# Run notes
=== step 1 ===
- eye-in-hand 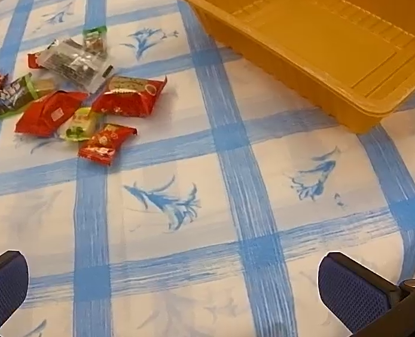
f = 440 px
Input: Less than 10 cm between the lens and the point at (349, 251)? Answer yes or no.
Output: no
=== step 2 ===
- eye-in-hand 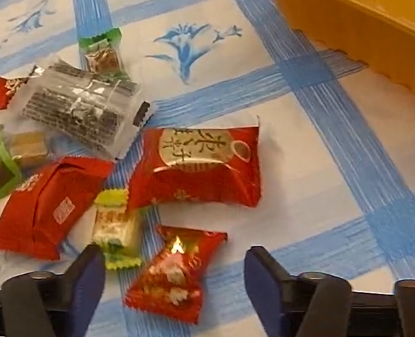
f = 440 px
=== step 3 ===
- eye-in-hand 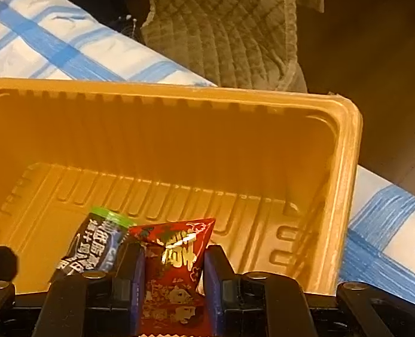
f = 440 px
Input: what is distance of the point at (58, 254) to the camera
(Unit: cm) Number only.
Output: 28.4
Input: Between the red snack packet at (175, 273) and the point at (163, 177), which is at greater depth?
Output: point at (163, 177)
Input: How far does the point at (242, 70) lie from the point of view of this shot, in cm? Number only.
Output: 86.1
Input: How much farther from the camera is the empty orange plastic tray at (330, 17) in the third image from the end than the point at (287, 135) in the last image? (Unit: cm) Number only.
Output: 22.5
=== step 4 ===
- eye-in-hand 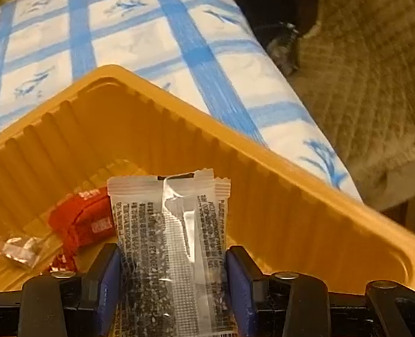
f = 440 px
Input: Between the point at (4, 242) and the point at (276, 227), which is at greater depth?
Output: point at (4, 242)
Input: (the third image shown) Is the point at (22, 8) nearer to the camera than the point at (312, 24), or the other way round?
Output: point at (22, 8)
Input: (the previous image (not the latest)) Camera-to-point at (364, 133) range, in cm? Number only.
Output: 124.6
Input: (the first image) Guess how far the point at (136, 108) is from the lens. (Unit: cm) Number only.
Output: 39.5
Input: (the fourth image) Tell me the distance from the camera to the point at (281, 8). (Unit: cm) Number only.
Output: 112.8
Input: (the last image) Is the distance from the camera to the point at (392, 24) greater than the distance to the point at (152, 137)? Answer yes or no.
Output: yes
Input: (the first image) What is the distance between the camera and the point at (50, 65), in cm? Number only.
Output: 44.4
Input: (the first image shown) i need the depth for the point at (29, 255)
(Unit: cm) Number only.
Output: 32.8
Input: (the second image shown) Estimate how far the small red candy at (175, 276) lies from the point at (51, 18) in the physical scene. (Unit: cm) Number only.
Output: 26.4
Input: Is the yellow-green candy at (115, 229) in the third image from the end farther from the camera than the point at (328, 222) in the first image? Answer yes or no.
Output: no
